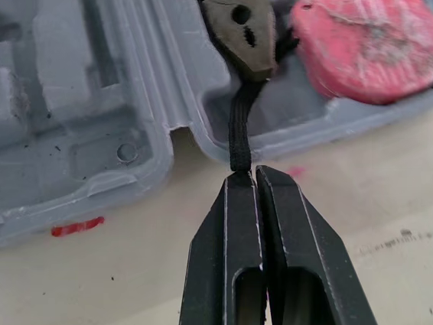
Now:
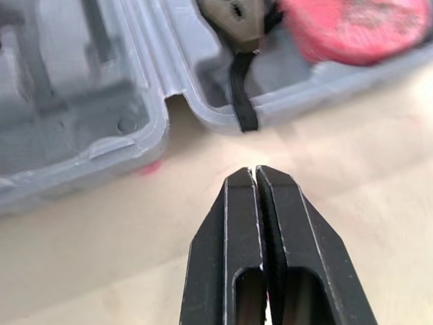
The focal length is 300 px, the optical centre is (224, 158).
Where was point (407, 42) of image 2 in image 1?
moved
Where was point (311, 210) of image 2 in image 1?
on the gripper
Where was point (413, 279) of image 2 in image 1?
out of view
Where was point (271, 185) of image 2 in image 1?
on the gripper
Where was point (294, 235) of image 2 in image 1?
on the gripper
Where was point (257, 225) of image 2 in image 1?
on the gripper
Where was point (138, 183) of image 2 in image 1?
hidden
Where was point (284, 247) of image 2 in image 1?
on the gripper
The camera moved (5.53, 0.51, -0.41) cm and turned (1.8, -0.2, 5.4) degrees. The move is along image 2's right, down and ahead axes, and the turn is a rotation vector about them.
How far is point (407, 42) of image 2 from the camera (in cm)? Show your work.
Same point in image 1: it moved, so can't triangulate
Depth ≈ 11.7 cm
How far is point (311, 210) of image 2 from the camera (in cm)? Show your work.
Same point in image 1: it moves with the camera, so can't triangulate
Depth ≈ 6.9 cm
